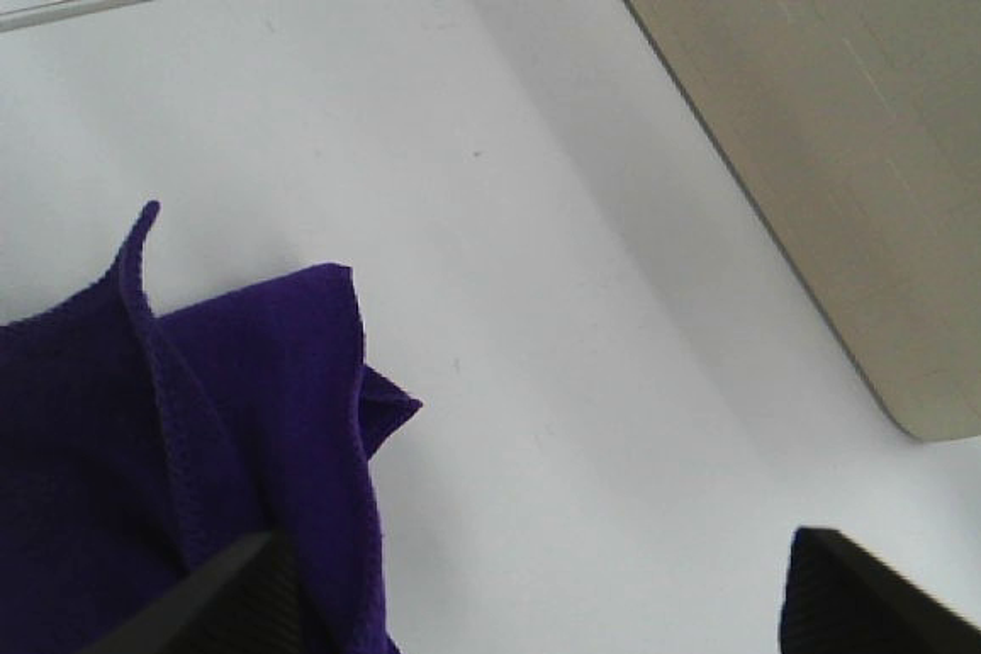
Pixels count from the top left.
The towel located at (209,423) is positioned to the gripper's left.
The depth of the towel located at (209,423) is 0.22 m.
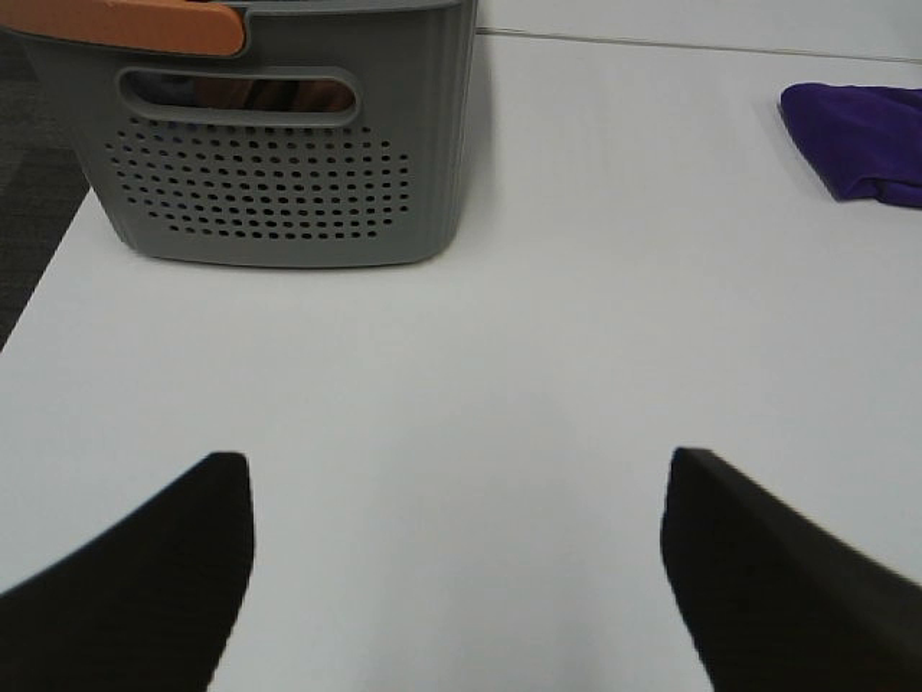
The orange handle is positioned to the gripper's left.
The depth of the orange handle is 0.33 m.
